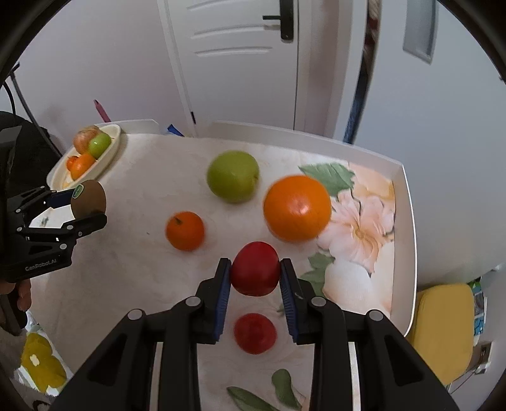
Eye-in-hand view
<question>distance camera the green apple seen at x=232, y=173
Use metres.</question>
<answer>0.176</answer>
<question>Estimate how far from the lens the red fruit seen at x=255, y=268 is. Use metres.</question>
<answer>0.107</answer>
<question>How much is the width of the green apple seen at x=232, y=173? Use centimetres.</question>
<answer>5.1</answer>
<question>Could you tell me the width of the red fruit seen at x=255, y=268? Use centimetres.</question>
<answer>2.9</answer>
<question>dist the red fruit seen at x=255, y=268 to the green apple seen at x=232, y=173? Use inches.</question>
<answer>3.9</answer>
